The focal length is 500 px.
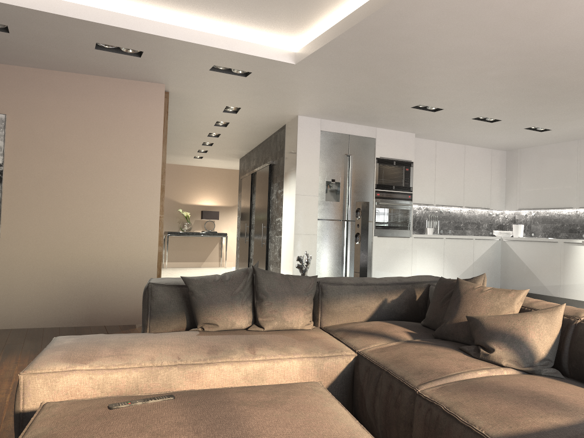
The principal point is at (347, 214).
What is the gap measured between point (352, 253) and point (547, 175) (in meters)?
3.51

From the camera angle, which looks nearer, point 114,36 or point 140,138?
point 114,36

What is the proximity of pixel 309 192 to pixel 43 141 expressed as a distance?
3.02 m

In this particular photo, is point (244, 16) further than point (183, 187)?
No

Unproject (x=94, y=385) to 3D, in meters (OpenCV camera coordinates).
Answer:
(-1.12, 0.76, 2.22)

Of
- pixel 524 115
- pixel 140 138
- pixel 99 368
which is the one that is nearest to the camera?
pixel 99 368

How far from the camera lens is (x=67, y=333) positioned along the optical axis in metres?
4.62

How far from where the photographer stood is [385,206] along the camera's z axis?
7167 mm

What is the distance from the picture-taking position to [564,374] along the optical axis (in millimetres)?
2329

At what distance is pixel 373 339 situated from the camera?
9.34ft

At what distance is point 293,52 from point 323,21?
1.86 feet

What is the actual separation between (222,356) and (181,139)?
6849mm

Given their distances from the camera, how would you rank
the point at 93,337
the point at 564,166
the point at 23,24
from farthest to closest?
the point at 564,166 > the point at 23,24 > the point at 93,337

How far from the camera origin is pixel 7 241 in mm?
4741

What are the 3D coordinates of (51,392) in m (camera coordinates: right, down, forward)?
(-1.27, 0.77, 2.16)

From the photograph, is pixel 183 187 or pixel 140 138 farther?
pixel 183 187

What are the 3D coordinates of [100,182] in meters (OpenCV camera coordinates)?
(-2.48, -0.32, 5.03)

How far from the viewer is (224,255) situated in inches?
502

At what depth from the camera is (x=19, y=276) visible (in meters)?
4.77

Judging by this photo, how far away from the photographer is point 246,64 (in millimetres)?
4545

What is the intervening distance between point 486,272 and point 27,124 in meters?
6.55

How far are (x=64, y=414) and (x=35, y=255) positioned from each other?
3.81 metres

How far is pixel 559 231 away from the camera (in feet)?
26.7
